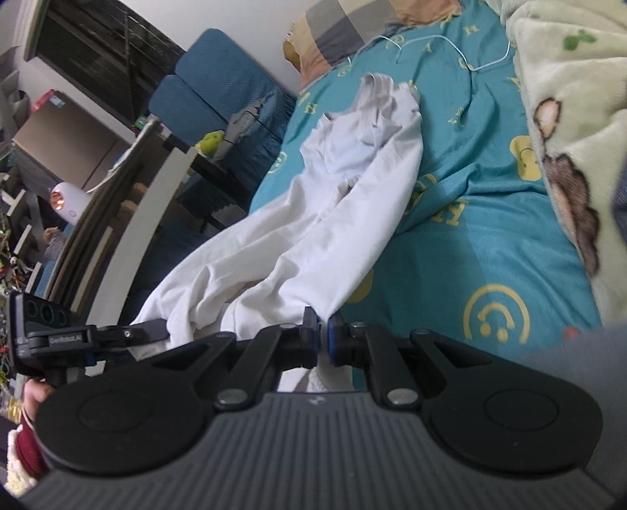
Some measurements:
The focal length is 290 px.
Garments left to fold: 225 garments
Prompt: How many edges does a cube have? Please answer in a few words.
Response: Twelve edges

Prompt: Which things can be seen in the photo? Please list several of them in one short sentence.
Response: The photo shows a white garment, a bed with patterned bedding, a blue chair, a cardboard box, a white cord and a black gripper.

Prompt: Does point (376,399) sit beyond the 84 millimetres mark from the camera? Write 1 for yes and 0 for no.
Response: 0

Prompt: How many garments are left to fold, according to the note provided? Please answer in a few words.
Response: 225 garments

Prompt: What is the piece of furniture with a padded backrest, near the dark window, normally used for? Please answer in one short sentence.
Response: It is normally used for sitting on.

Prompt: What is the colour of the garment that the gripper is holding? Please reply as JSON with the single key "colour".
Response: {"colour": "white"}

Prompt: From where this photo was taken, how far away is the blue chair @ (220,90) (millimetres)? Write numbers in words.
Response: one thousand three hundred eighty-seven millimetres

